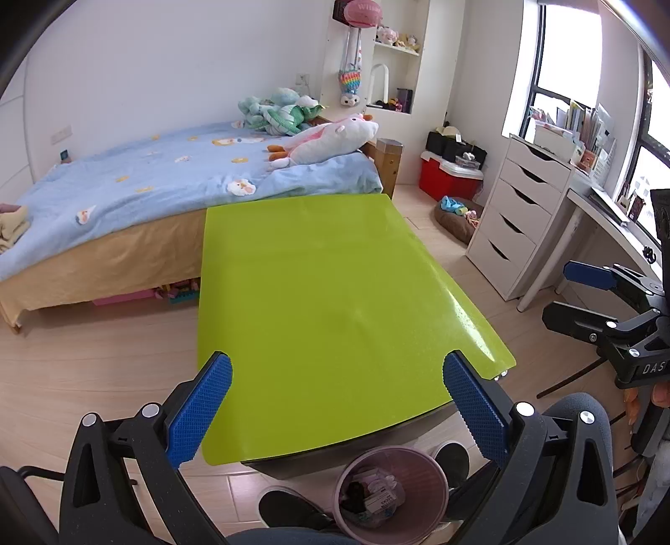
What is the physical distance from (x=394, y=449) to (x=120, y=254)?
33.93 inches

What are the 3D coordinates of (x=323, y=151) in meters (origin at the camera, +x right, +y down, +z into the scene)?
(-0.044, -0.402, 0.714)

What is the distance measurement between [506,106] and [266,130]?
5.142 feet

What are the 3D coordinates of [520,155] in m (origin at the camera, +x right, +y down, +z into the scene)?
(0.757, -0.533, 0.771)

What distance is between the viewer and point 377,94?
1402 mm

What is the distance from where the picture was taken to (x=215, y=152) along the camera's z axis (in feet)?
3.00

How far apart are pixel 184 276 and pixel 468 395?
0.83 metres

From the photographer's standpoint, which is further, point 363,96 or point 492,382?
point 363,96

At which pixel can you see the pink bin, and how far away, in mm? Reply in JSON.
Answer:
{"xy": [392, 491], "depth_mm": 442}

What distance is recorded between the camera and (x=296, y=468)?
0.35 metres

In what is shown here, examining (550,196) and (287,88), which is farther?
(287,88)

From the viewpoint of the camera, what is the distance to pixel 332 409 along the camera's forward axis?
277mm

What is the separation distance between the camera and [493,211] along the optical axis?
39.60 inches

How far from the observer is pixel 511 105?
3.644ft

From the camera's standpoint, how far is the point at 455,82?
1410 millimetres

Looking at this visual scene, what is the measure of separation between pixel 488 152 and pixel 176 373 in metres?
2.14

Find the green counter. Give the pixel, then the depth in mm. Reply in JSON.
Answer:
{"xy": [335, 293], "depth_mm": 416}

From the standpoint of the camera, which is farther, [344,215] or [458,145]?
[458,145]

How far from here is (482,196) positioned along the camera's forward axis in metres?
1.62
